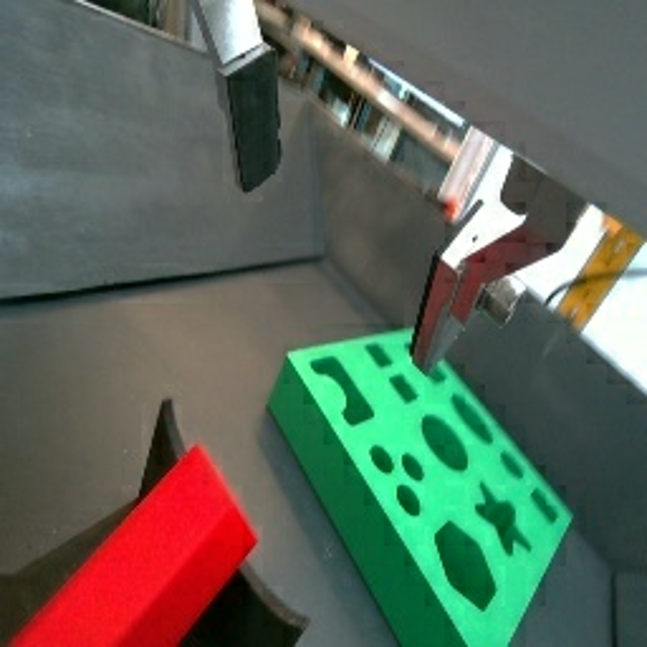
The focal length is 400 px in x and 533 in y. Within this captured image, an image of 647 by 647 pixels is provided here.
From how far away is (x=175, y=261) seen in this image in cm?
42.7

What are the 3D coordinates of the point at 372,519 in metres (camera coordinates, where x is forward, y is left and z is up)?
(0.297, -0.043, -0.111)

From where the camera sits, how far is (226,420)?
0.343 m

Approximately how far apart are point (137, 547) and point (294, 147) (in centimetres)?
52.8

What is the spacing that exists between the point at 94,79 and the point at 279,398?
0.955ft

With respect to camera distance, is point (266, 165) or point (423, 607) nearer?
point (266, 165)

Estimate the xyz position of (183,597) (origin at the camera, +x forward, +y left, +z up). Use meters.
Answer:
(0.168, 0.057, -0.089)

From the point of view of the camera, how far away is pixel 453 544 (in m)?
0.321

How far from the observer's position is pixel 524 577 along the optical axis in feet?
1.026

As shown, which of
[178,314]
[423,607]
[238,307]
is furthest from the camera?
[238,307]

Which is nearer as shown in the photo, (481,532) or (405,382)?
(481,532)

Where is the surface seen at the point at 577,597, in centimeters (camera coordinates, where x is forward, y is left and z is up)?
(41.2, -27.6, -21.7)

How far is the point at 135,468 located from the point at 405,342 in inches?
12.53

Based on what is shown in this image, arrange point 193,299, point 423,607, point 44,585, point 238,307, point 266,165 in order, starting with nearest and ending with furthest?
point 266,165 → point 44,585 → point 423,607 → point 193,299 → point 238,307

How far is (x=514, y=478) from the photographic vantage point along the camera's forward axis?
40.0cm

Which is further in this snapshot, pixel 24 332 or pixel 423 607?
pixel 24 332

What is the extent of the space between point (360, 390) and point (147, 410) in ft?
0.607

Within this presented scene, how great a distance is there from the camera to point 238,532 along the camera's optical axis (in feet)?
0.591

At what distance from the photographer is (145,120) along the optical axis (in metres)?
0.416

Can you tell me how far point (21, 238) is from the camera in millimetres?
316

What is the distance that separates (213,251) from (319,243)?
21.7cm

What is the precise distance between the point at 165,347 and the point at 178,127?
20.4 cm

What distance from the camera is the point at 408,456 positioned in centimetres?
34.6
